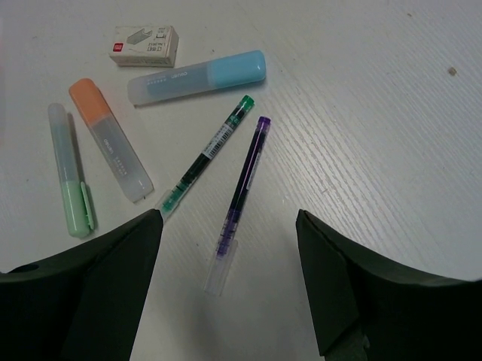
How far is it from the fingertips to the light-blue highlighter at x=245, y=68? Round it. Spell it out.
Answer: thirteen centimetres
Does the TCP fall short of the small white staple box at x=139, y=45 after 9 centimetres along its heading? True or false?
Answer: true
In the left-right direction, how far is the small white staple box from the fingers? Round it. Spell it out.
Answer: eight centimetres to the left
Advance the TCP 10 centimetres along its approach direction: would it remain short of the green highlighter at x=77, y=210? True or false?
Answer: false
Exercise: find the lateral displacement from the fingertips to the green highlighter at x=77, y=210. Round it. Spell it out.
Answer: thirteen centimetres to the left
